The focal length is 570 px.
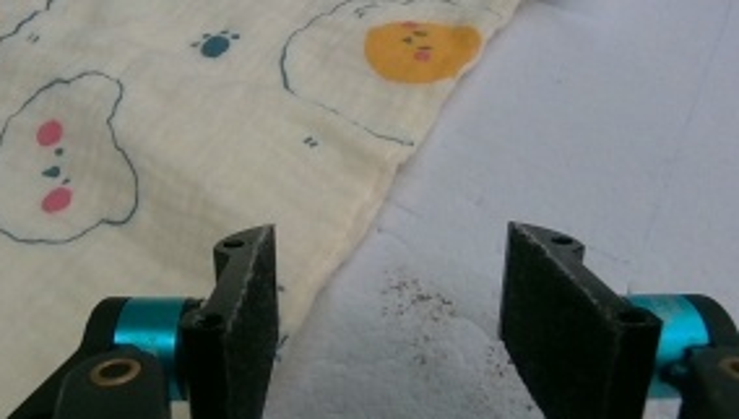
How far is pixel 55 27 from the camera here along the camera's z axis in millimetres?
195

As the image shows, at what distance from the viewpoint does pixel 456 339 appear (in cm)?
12.8

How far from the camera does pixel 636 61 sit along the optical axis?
0.190m

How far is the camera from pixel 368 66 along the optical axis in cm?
18.5

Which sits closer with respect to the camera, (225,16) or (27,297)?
(27,297)

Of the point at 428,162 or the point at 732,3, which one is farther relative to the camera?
the point at 732,3

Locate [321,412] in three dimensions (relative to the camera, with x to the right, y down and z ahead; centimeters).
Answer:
(-1.0, 4.3, 11.6)

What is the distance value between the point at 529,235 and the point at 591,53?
120 mm

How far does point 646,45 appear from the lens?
0.195m

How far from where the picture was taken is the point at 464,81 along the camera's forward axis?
18.2 cm

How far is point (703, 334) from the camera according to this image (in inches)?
2.96

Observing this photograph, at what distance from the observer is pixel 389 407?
0.118 metres

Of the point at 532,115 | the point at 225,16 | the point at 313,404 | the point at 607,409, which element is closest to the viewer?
the point at 607,409

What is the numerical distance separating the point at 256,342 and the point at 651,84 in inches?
6.15

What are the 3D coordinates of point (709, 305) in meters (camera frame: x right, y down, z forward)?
(0.047, 0.013, 0.080)

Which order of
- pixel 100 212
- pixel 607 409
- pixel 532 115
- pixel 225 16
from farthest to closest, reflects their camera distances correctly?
pixel 225 16, pixel 532 115, pixel 100 212, pixel 607 409

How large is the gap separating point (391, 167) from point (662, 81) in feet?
0.302

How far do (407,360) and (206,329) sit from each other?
0.218ft

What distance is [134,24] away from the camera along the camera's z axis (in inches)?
7.74

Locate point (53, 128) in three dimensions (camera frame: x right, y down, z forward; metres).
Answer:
(-0.095, -0.024, 0.165)

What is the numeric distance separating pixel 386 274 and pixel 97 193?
8.2 centimetres

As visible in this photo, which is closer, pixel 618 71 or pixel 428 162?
pixel 428 162

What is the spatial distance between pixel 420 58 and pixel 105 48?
0.345ft
